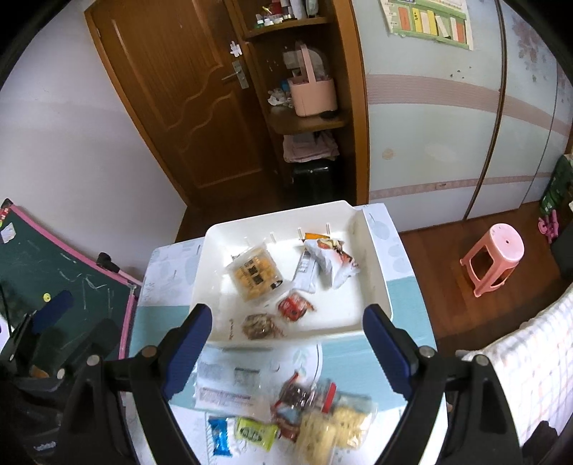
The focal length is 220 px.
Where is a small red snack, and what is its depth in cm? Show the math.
Position in the image: (294, 306)
Endpoints: (280, 315), (306, 299)
Size in the image = √((306 − 280)² + (315 − 299)²) = 31 px
True size ≈ 5.2 cm
Depth = focal length × true size / size in the image = 220 × 5.2 / 31 = 36.9 cm
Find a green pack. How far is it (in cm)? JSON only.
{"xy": [256, 433], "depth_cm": 24.6}
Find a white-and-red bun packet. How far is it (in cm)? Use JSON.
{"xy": [333, 263], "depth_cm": 35.7}
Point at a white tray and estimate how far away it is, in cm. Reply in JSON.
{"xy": [376, 272], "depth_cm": 32.4}
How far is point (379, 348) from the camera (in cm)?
8.8
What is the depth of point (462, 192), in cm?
91.5
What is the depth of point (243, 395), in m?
0.278
